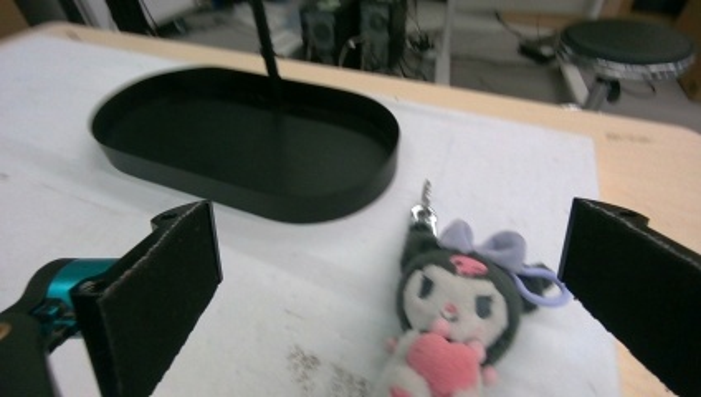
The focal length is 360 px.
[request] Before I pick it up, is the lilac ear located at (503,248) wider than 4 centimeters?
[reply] No
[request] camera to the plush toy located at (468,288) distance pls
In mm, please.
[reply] 175 millimeters
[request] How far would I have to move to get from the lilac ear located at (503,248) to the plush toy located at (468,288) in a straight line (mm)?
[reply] 40 millimeters
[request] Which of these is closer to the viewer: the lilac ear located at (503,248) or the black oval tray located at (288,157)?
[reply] The lilac ear
